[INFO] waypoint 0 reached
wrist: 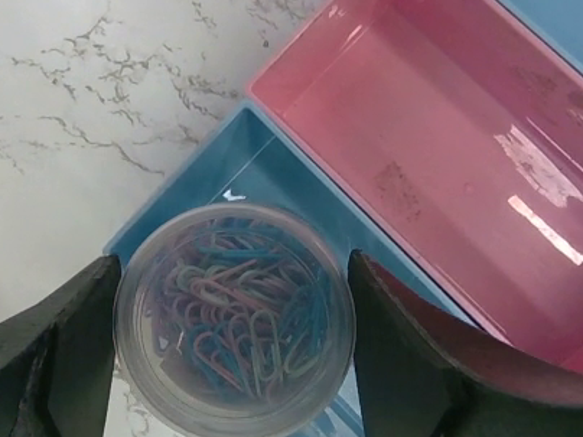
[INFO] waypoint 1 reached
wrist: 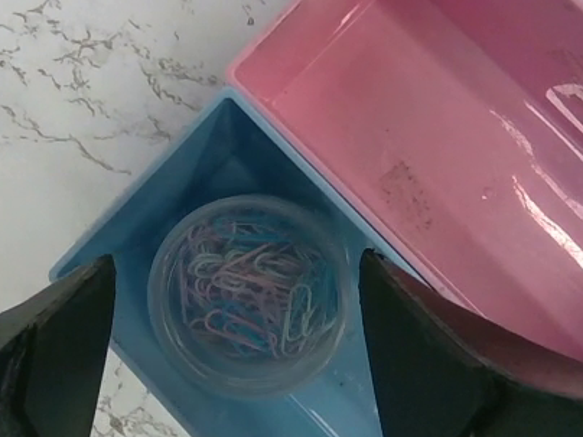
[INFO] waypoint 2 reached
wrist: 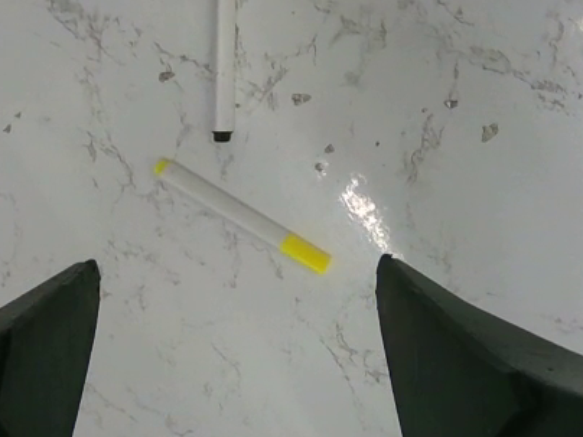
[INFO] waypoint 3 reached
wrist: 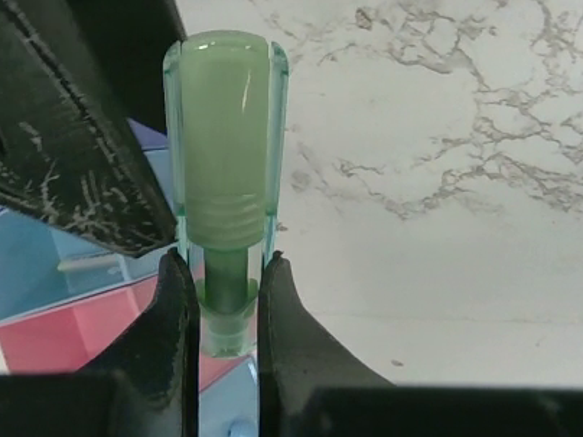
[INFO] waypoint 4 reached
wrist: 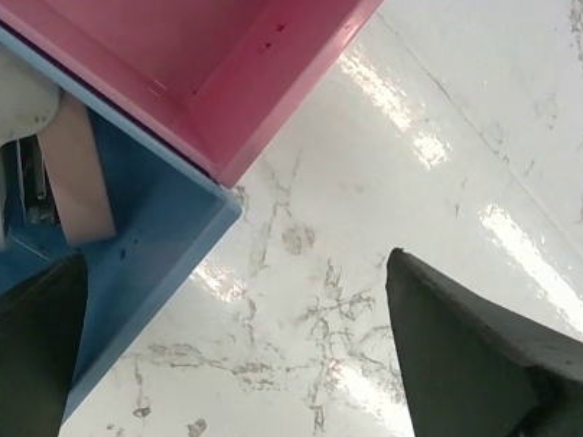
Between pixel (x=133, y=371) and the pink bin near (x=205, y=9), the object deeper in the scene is pixel (x=133, y=371).
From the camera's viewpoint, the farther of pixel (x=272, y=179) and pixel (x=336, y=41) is pixel (x=272, y=179).
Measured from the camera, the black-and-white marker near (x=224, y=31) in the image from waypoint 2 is 31.9 centimeters away.
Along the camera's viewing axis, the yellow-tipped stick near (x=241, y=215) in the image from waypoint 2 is 34.5 centimeters out.
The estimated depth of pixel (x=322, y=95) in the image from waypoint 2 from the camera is 32.4 centimeters.
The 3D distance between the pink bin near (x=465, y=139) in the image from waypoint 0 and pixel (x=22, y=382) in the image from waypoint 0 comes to 20.8 centimeters.
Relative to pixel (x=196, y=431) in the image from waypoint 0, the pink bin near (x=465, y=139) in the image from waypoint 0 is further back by 10.4 centimeters.
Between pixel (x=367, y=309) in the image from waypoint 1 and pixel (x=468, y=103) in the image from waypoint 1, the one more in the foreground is pixel (x=367, y=309) in the image from waypoint 1.
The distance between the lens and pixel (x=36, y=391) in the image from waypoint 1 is 9.2 centimeters.
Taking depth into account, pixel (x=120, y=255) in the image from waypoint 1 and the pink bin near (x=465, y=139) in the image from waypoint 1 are 12.8 centimeters apart.
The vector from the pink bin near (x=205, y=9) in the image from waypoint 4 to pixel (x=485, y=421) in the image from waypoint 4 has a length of 14.6 centimeters.
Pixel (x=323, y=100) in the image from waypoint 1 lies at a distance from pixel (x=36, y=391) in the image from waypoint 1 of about 15.1 centimeters.
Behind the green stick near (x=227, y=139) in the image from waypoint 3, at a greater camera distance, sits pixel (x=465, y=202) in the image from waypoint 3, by 16.5 centimeters.
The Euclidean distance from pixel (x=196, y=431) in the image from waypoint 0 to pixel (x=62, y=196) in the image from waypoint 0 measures 16.6 centimeters.
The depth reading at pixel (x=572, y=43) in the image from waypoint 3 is 25.1 centimeters.
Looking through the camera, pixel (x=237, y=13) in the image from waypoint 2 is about 32.5 centimeters away.
